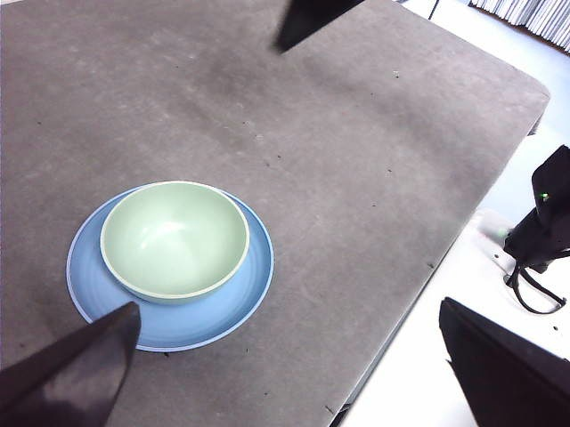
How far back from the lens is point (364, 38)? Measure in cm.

83.4 cm.

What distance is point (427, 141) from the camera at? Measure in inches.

26.0 in.

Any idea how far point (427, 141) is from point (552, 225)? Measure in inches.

9.8 in.

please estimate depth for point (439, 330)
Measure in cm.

44.8 cm.

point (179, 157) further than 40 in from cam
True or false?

False.

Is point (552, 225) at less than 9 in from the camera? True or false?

False.

